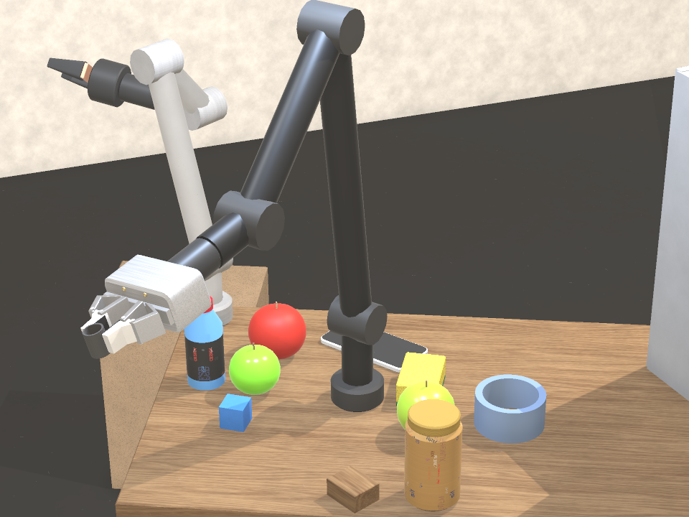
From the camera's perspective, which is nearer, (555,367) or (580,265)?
(555,367)

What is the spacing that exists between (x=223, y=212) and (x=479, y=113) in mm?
3800

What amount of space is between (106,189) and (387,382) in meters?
2.906

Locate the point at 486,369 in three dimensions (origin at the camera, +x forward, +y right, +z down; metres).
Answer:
(2.258, 0.204, 0.159)

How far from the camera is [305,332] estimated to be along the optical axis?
7.455 feet

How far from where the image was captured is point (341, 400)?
2158 millimetres

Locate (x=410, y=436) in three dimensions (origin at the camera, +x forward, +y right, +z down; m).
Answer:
(1.925, 0.080, 0.218)

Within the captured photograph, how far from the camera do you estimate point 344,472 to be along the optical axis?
1995 mm

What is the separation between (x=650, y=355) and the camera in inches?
88.26

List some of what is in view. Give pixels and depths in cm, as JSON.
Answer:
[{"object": "block", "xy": [353, 489], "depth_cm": 196.3}, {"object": "bottle", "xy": [205, 351], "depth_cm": 218.4}]

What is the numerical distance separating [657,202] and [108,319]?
3.431 meters

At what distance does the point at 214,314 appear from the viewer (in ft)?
7.166

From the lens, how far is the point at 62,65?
2372mm

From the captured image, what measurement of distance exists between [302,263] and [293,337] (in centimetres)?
230.1

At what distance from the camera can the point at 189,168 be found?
228.1 cm

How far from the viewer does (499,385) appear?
2.151 m

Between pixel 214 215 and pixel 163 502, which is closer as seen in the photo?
pixel 214 215

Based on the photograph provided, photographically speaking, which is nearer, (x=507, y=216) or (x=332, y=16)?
(x=332, y=16)
